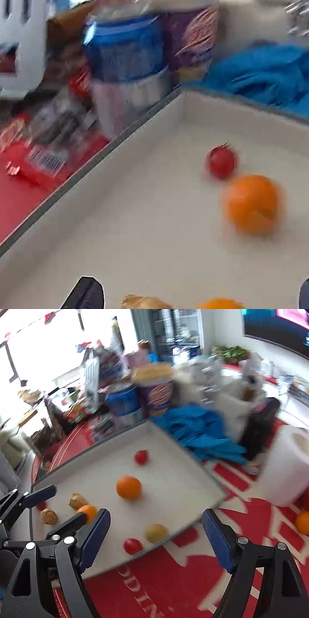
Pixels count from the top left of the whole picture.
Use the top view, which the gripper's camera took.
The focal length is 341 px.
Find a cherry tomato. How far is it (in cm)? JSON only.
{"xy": [221, 161], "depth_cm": 24.2}
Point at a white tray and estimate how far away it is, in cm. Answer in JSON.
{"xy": [292, 128], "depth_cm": 25.7}
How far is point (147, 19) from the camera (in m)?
0.226
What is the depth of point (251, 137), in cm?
28.0
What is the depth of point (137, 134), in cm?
25.2
